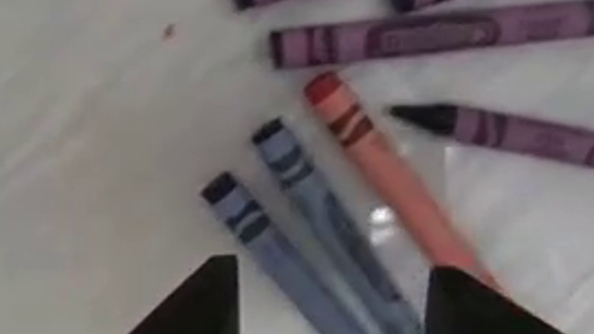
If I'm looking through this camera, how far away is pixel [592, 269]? 19.0 centimeters.
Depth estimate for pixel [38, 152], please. 15.8 centimeters.
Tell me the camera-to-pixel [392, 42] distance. 16.1 centimeters.
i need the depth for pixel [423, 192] 16.8 centimeters.
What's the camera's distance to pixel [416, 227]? 16.8 centimeters.
